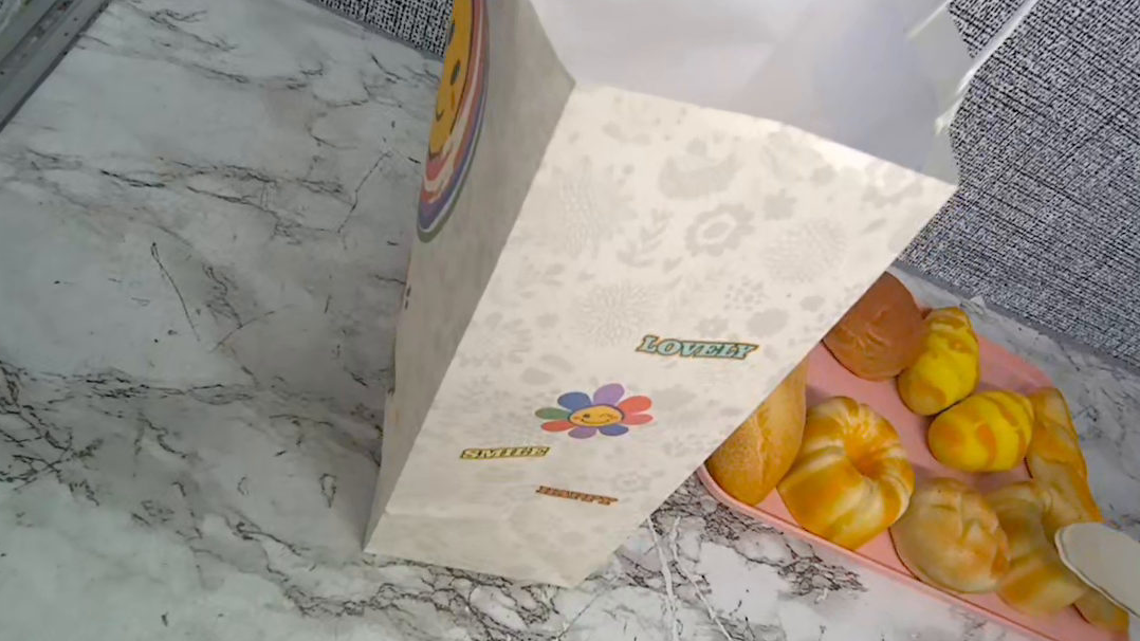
Q: If you read the image row by row starting at the bottom edge, which of the yellow pastry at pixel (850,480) or the brown bun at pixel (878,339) comes up first?
A. the yellow pastry
B. the brown bun
A: A.
Q: Which of the yellow pastry or the brown bun leaves more empty space between itself and the top of the image?
A. the yellow pastry
B. the brown bun
A: A.
Q: Should the operator aim the camera further right or left to frame the yellow pastry in the middle?
A. right
B. left
A: A.
